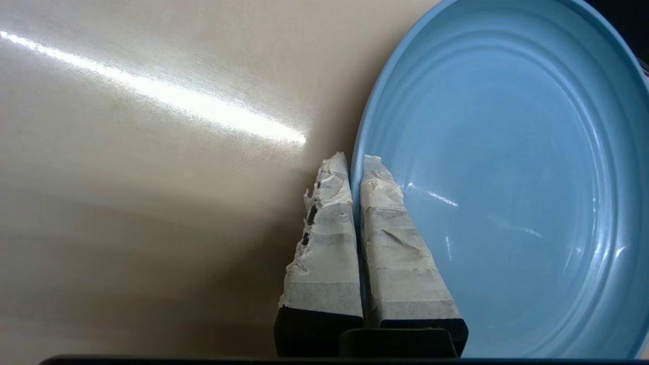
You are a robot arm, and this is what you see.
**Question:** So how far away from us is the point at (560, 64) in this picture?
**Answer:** Looks like 18.4 cm.

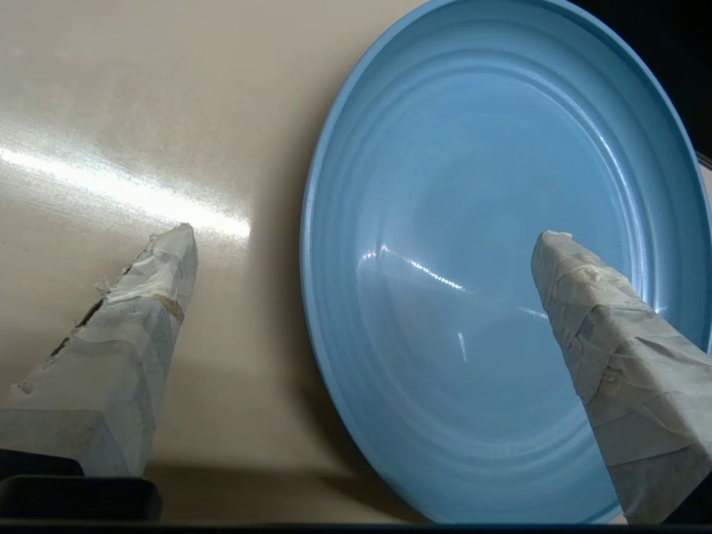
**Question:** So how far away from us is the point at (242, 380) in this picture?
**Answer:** Looks like 14.6 cm.

